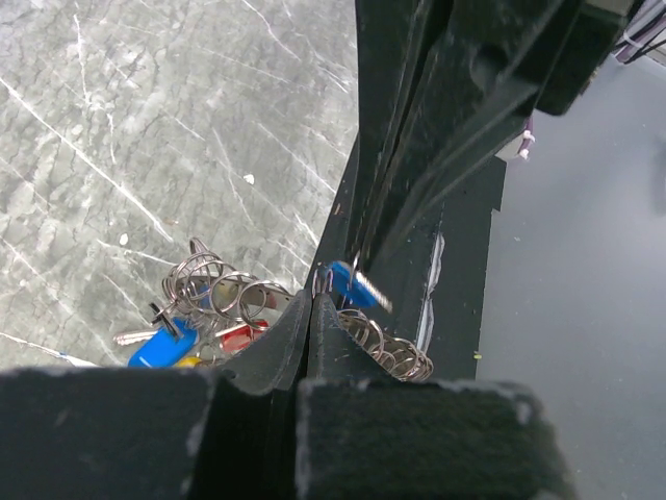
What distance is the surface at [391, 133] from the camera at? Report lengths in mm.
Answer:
110 mm.
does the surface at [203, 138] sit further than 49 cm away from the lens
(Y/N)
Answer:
N.
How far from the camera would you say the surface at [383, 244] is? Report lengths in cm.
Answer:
13.1 cm.
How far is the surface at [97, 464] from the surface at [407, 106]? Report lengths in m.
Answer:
0.098 m.
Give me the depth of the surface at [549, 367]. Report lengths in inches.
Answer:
13.8 in.
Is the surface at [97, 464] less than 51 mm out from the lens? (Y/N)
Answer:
Y.
